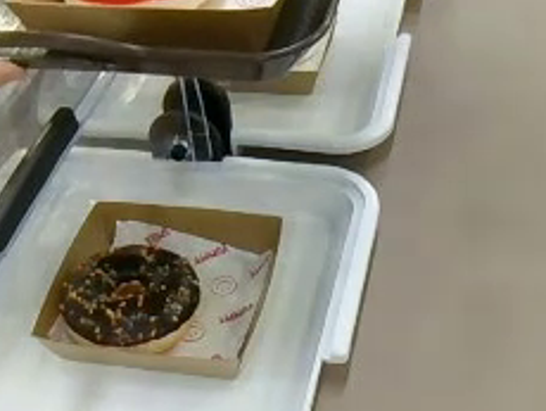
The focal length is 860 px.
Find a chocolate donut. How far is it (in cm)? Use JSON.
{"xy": [131, 295], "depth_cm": 55.1}
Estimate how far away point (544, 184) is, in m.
0.68
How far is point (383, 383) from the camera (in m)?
0.55
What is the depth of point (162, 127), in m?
0.63
